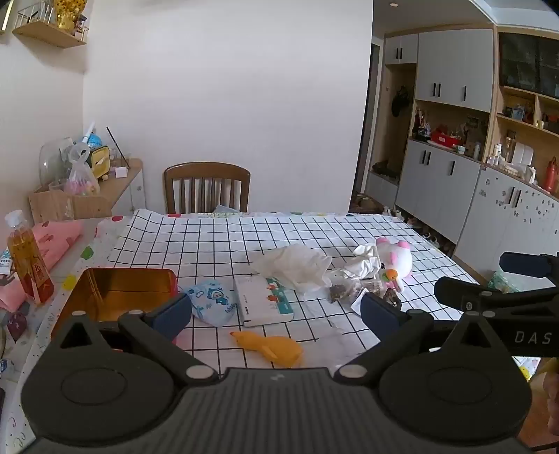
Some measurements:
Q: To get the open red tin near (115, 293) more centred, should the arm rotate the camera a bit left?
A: Yes
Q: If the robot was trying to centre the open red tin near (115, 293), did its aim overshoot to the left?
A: No
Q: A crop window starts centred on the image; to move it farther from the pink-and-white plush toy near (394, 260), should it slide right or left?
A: Left
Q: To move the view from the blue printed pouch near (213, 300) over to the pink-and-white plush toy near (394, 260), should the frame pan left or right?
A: Right
